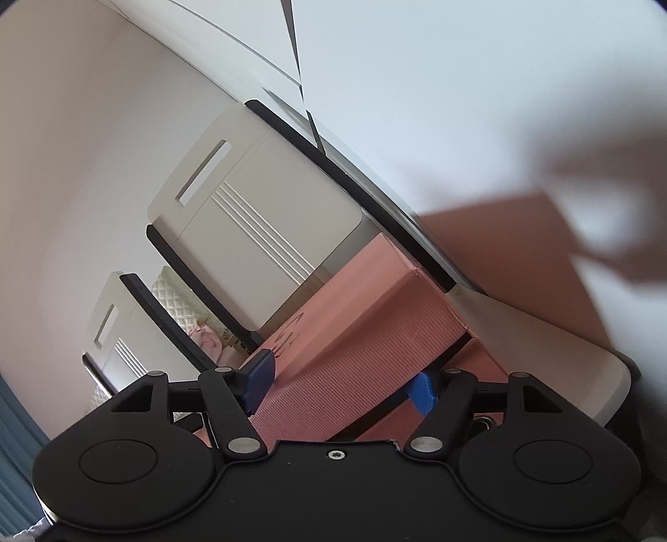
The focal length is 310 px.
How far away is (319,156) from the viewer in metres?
0.48

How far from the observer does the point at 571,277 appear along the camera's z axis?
0.517 feet

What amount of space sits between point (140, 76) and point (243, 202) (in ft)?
5.04

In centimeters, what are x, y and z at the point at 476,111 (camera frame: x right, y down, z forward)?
(6.5, -8.0, 12.1)

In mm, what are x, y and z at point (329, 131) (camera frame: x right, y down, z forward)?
(-12, -213, 409)

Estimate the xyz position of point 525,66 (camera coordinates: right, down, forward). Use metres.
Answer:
(0.064, -0.073, 0.073)

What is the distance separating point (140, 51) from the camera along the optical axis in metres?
1.14

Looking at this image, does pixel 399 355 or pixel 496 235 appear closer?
pixel 399 355

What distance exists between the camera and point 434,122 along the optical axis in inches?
6.37

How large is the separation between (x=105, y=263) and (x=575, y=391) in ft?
6.41

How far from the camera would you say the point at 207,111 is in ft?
4.17

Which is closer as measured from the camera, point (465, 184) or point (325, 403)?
point (325, 403)

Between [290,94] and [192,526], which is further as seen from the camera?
[290,94]

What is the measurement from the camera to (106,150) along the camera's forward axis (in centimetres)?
127.4

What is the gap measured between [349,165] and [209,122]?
1.18 m

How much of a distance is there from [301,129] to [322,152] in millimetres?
72

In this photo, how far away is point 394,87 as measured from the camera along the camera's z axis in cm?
15.9

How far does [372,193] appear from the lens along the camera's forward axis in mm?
486

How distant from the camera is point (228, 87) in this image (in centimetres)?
96.6

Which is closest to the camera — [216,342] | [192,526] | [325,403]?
[192,526]

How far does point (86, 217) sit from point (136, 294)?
4.507 ft

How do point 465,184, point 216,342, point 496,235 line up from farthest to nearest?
point 216,342
point 496,235
point 465,184

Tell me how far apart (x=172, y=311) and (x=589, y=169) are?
158.5 cm
